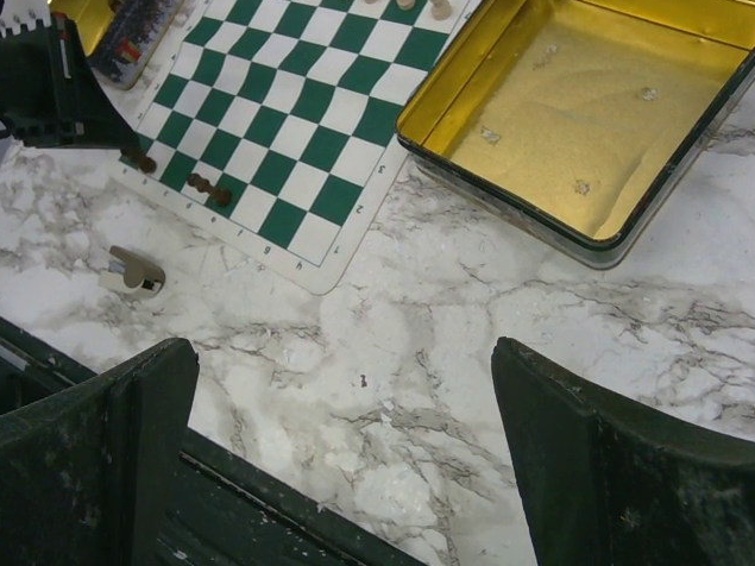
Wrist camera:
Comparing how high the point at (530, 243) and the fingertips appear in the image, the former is higher.
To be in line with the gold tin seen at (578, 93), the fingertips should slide 16 cm right.
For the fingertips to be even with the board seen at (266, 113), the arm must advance 35 cm.
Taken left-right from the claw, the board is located 8 cm left.
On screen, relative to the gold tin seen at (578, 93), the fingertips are lower.
